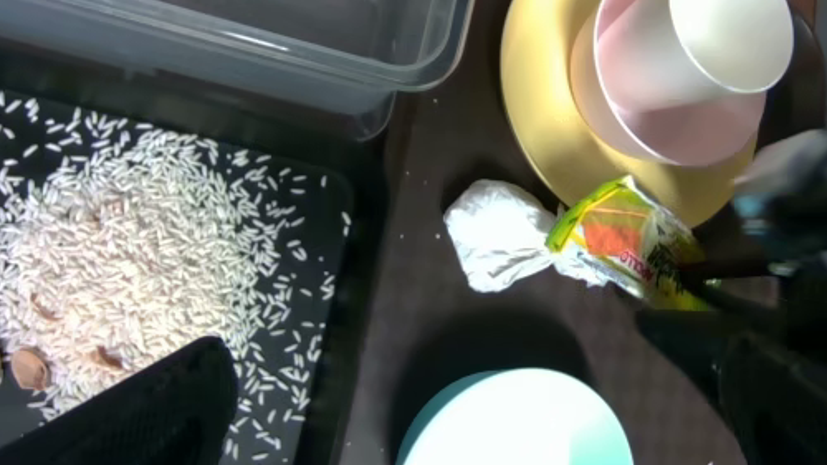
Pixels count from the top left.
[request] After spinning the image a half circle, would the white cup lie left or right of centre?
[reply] left
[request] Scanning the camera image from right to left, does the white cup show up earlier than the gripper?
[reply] yes
